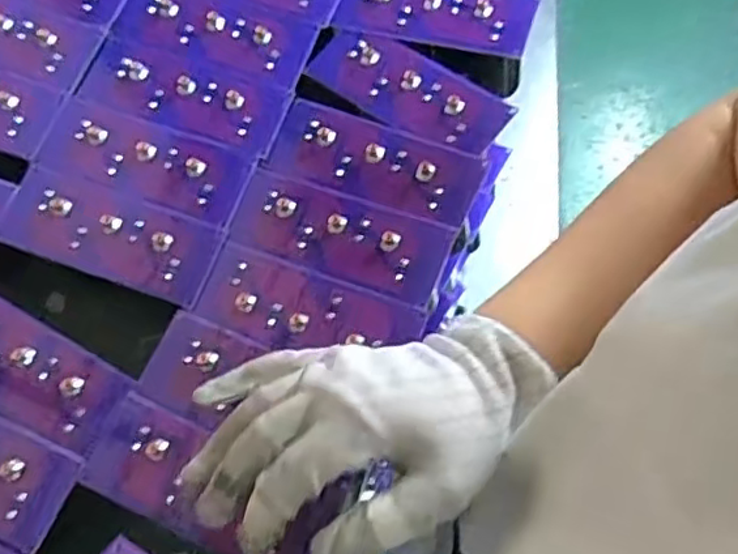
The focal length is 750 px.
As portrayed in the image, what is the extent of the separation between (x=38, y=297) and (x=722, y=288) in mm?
422

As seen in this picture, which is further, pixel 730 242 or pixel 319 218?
pixel 319 218

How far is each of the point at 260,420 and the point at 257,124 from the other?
0.23m

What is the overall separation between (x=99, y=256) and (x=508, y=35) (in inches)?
11.68

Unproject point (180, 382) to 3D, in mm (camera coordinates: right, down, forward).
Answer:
(-107, 60, 426)

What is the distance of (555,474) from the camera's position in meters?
0.27

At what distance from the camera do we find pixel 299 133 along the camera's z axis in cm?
48.8

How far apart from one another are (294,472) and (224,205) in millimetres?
215

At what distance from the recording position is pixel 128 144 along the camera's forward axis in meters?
0.49

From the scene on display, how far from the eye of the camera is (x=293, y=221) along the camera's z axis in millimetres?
462

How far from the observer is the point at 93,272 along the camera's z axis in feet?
1.50

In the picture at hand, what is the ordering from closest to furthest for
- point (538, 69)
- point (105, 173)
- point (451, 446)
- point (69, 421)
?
point (451, 446) → point (69, 421) → point (105, 173) → point (538, 69)

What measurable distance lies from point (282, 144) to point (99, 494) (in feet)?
0.78

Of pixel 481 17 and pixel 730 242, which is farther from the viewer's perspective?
pixel 481 17

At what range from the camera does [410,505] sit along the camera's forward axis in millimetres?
304

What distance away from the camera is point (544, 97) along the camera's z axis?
160.5 cm

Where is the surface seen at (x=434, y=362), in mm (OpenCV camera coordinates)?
(29, 38, 336)

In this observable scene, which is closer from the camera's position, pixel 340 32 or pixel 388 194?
pixel 388 194

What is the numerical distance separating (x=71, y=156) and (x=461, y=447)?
1.068 feet

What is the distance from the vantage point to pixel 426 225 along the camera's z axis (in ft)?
1.47

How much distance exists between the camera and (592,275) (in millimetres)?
392

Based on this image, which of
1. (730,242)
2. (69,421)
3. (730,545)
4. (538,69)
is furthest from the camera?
(538,69)

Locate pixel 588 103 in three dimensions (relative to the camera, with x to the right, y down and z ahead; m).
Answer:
(0.477, -0.377, 1.632)
